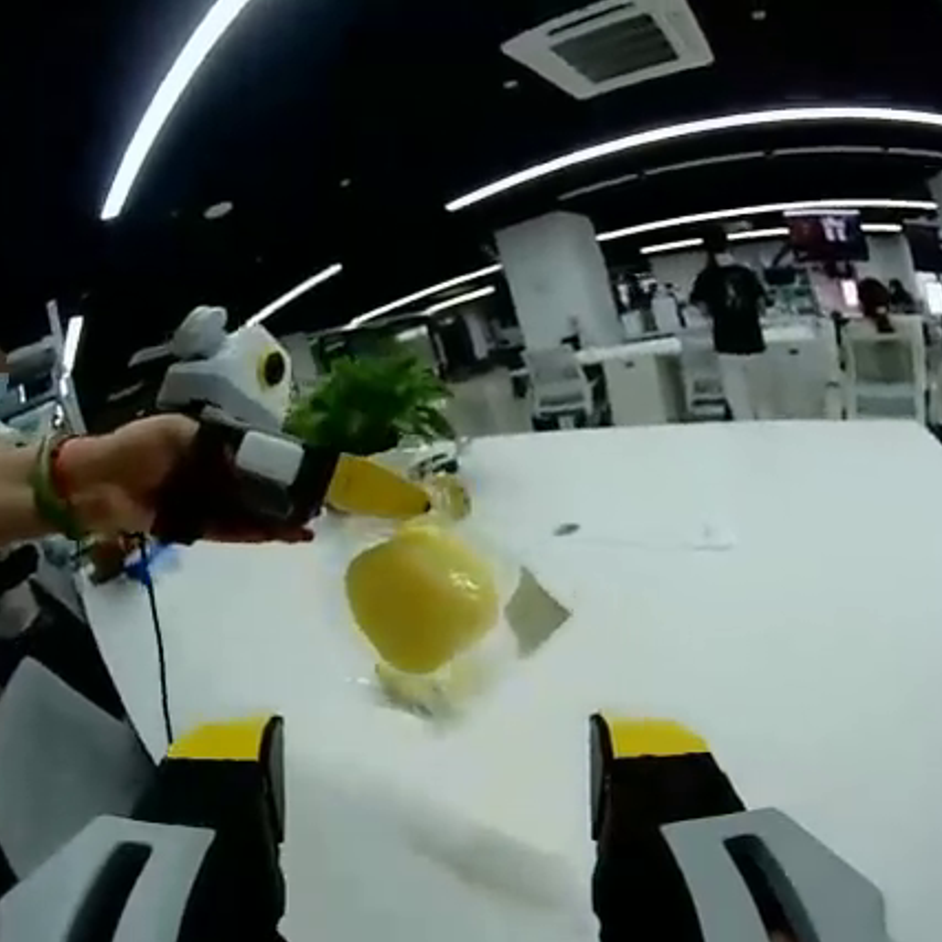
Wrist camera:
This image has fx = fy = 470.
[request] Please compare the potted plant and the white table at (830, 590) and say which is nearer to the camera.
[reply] the white table
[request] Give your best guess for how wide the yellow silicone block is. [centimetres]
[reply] 7.5 cm
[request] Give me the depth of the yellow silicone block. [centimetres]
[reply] 22.8 cm
